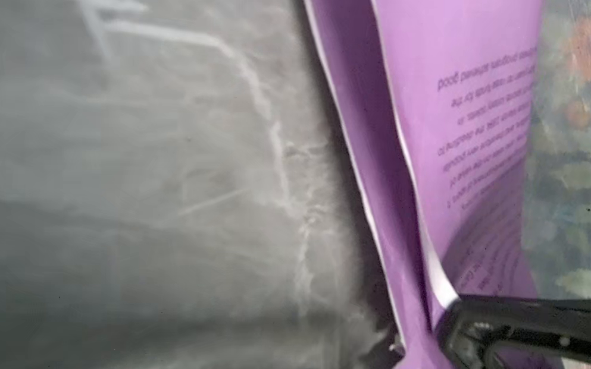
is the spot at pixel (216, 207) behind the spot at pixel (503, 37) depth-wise No.
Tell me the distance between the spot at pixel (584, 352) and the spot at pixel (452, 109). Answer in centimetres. 7.3 cm.
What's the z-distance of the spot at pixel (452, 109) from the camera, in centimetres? 10.6 cm.
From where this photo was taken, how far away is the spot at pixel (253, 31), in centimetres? 8.5 cm.
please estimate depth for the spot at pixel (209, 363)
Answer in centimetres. 8.3 cm.
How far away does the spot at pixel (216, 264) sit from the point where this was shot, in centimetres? 8.3 cm.
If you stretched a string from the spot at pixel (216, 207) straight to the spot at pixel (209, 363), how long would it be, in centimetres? 2.8 cm.
